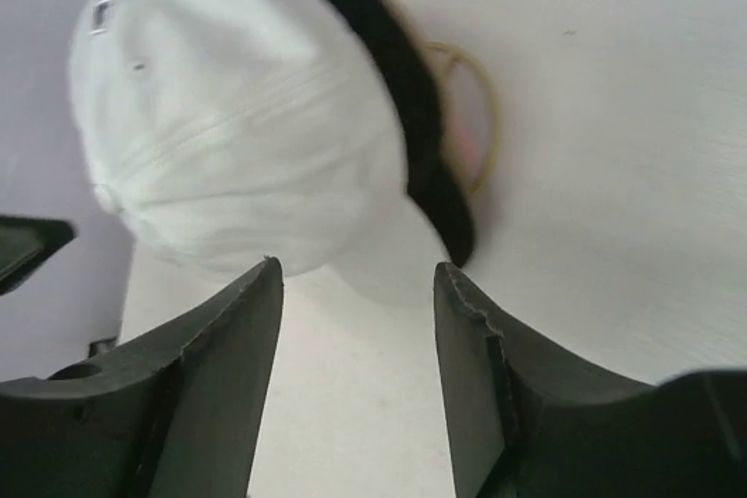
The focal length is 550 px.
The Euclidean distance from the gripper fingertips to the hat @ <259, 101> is 11cm.
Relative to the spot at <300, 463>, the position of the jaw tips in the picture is higher.
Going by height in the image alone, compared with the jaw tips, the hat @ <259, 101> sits higher.
